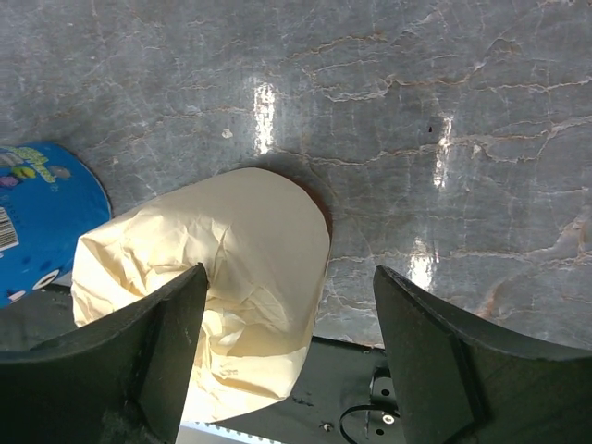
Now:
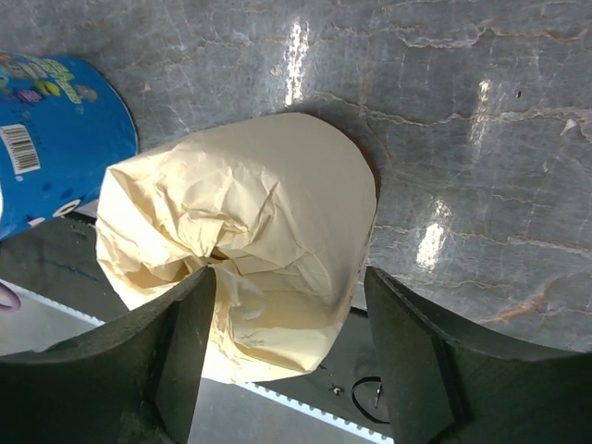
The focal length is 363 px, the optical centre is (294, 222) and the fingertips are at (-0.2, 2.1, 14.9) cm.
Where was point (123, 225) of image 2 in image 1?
[96, 286]
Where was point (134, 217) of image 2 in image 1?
[105, 279]
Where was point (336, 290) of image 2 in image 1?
[291, 318]
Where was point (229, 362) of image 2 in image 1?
[209, 396]
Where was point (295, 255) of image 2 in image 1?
[248, 291]
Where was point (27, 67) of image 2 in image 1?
[5, 156]
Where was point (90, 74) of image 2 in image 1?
[63, 156]
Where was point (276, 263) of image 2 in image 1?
[233, 300]
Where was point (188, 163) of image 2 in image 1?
[149, 226]
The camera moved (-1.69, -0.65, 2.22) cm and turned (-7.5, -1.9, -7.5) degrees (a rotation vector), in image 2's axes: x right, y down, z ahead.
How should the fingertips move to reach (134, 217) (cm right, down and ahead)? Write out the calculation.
Same point in image 1: (105, 279)
Lens distortion: small
Without the rotation = (105, 279) rotated by (7.5, 1.9, 7.5) degrees = (119, 207)
Disparity in x = 119 - 134 = -15 px
Pixels from centre = 119 - 294 = -175 px
Depth = (focal length * move right - pixels from centre * move ahead) / disparity = (363 * (-1.69) - (-175) * 2.22) / (-15) = (-613.47 - (-388.5)) / (-15) = -224.97 / (-15) = 15.0 cm
Right of the camera = (x - centre x) * depth / focal length = (134 - 294) * 15.0 / 363 = -6.6 cm
Down from the camera = (y - centre y) * depth / focal length = (217 - 222) * 15.0 / 363 = -0.2 cm
Offset = (right, down, depth) - fingertips = (-6.6, -0.2, 15.0) - (-0.2, 2.1, 14.9) = (-6.4, -2.3, 0.1) cm
Between the fingers? no
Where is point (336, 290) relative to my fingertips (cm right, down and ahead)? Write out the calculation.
Same point in image 1: (291, 318)
Lens distortion: small
Without the rotation = (291, 318) rotated by (7.5, 1.9, 7.5) degrees = (294, 268)
Disparity in x = 294 - 336 = -42 px
Pixels from centre = 294 - 294 = 0 px
Depth = (focal length * move right - pixels from centre * move ahead) / disparity = (363 * (-1.69) - 0 * 2.22) / (-42) = (-613.47 - 0) / (-42) = -613.47 / (-42) = 14.6 cm
Right of the camera = (x - centre x) * depth / focal length = (336 - 294) * 14.6 / 363 = 1.7 cm
Down from the camera = (y - centre y) * depth / focal length = (290 - 222) * 14.6 / 363 = 2.7 cm
Offset = (right, down, depth) - fingertips = (1.7, 2.7, 14.6) - (-0.2, 2.1, 14.9) = (1.9, 0.6, -0.3) cm
Between the fingers? yes
